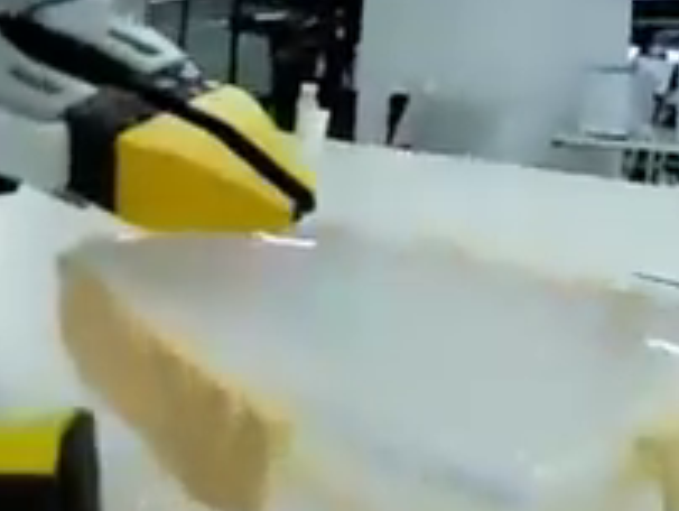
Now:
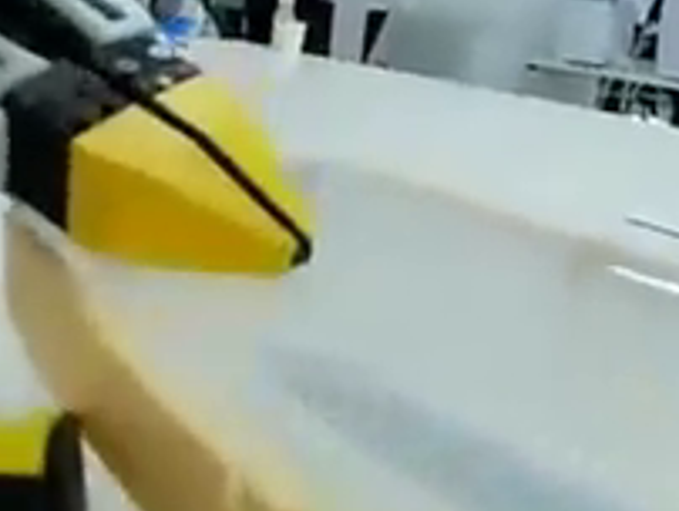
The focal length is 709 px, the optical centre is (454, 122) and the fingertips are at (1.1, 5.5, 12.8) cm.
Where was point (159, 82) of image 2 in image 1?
[191, 92]
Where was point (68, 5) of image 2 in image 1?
[113, 47]
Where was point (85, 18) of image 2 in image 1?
[128, 56]
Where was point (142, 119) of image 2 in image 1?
[174, 122]
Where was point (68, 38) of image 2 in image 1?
[114, 70]
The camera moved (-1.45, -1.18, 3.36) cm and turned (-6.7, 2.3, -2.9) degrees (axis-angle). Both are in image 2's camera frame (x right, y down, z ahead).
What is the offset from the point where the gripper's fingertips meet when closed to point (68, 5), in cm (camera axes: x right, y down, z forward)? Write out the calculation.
Match in image 1: (113, 47)
Lens distortion: too large to triangulate
Depth ≈ 15.8 cm
Right of the camera ≈ -9.7 cm
Down from the camera ≈ -3.0 cm
Offset = (right, down, depth) - fingertips = (-9.7, -3.0, 15.8) - (1.1, 5.5, 12.8) = (-10.8, -8.5, 3.0) cm
Between the fingers? no
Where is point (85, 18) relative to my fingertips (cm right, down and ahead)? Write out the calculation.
Match in image 1: (128, 56)
Lens distortion: too large to triangulate
Depth ≈ 15.6 cm
Right of the camera ≈ -9.1 cm
Down from the camera ≈ -2.6 cm
Offset = (right, down, depth) - fingertips = (-9.1, -2.6, 15.6) - (1.1, 5.5, 12.8) = (-10.2, -8.1, 2.8) cm
Between the fingers? no
